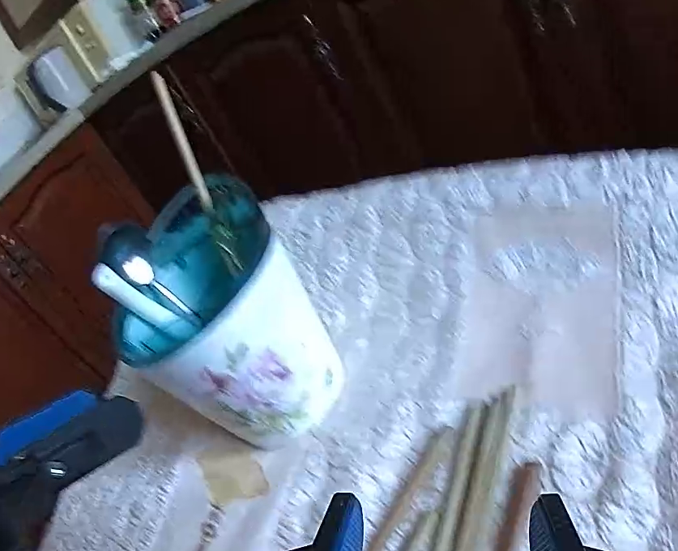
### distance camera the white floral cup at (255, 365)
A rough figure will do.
27 cm.

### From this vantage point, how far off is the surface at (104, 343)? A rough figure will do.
128 cm.

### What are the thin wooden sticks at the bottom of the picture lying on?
The sticks are lying on a white, textured tablecloth.

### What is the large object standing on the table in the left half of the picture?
It is a cup-shaped container with a flower design, holding some utensils.

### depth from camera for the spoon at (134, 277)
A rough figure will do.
31 cm.

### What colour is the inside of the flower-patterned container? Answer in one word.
Teal

